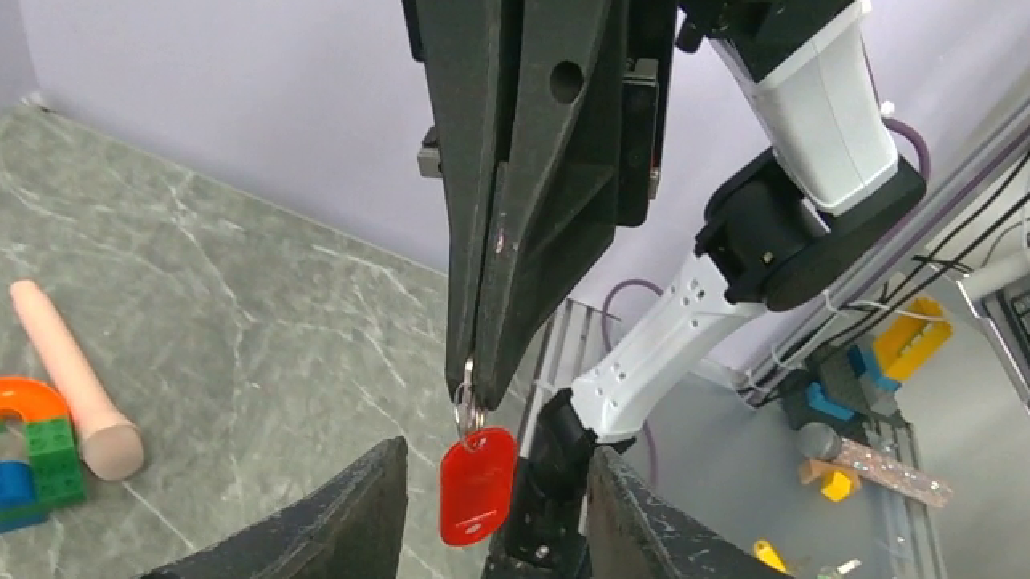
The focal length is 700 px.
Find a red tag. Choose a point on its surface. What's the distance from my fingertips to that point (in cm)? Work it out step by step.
Where the fingertips would meet: at (495, 456), depth ≈ 14.9 cm
Red tag: at (477, 467), depth ≈ 18.6 cm
Forward = object depth - fingertip depth = 18.6 - 14.9 = 3.7 cm
Right of the fingertips ≈ -0.7 cm
Down from the fingertips ≈ 0.7 cm
Straight-line distance = sqrt(forward^2 + right^2 + down^2) = sqrt(3.7^2 + (-0.7)^2 + 0.7^2) = 3.8 cm
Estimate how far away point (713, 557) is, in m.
0.086
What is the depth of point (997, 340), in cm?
59.7
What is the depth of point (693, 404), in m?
0.916
